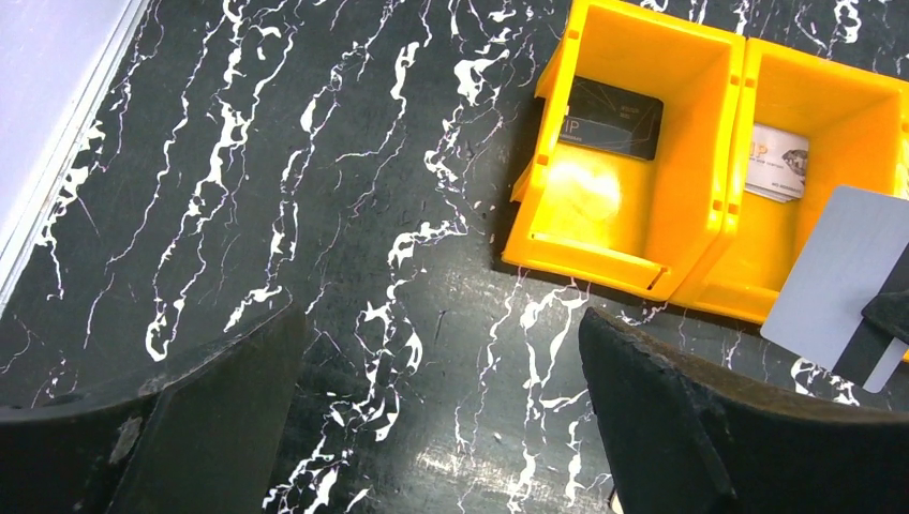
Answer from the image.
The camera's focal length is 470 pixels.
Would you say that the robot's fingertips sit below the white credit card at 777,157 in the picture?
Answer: Yes.
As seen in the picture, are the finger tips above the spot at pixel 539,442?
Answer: Yes.
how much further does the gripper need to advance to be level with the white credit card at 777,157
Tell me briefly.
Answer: 22.0 cm forward.
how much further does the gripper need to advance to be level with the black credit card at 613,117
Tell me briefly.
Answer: 24.1 cm forward.
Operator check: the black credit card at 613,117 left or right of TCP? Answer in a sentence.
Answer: The answer is right.
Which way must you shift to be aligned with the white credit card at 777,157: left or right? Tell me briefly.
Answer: Right, that's it.
